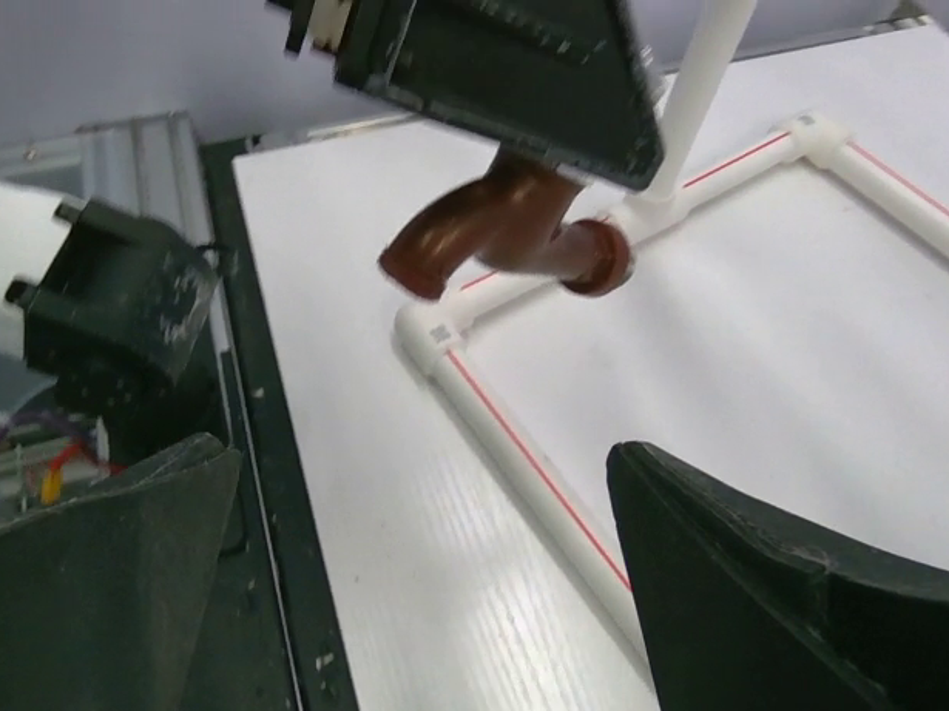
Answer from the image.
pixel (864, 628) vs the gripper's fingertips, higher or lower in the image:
lower
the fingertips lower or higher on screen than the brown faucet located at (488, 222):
lower
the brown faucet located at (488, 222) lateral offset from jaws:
0.017 m to the right
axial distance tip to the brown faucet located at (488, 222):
0.061 m
